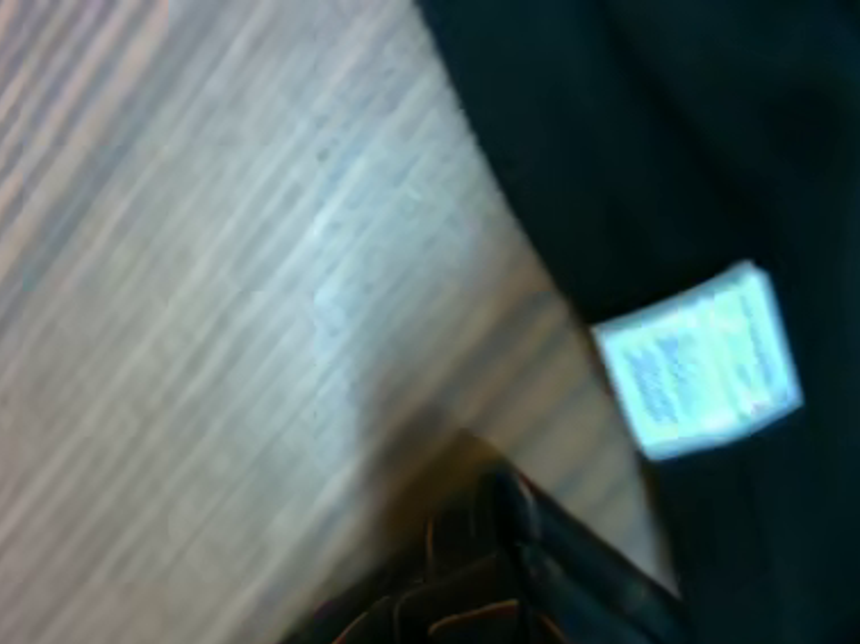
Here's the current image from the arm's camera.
- How broad is the white label at pixel (695, 353)? (Unit: m) Number only.
= 0.032
- How far does the white label at pixel (695, 353) sit from the patterned fabric at pixel (583, 615)? (Unit: m) Number only.
= 0.058
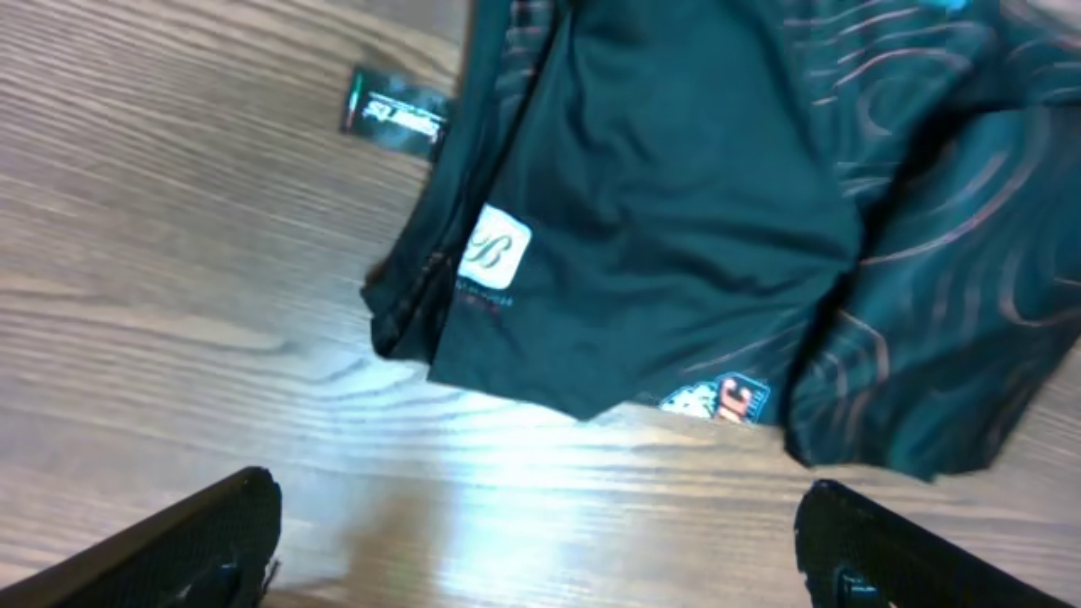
- How broad is the black woven label at pixel (396, 112)? (Unit: m) Number only.
= 0.029
- How far does the white label at pixel (500, 235) sit from the black woven label at pixel (396, 112)? (Unit: m) Number only.
= 0.071
